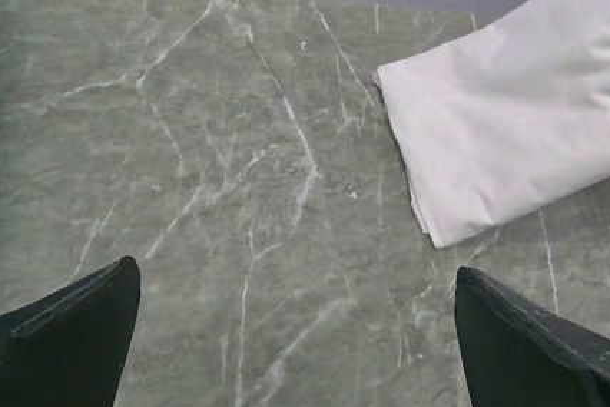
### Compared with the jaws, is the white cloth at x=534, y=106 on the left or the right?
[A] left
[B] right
[B]

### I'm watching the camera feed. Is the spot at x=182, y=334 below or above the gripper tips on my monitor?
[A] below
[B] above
[A]

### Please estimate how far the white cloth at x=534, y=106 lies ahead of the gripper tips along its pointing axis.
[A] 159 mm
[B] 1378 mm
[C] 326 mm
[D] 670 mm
[C]

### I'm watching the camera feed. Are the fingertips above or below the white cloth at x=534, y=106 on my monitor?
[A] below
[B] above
[A]

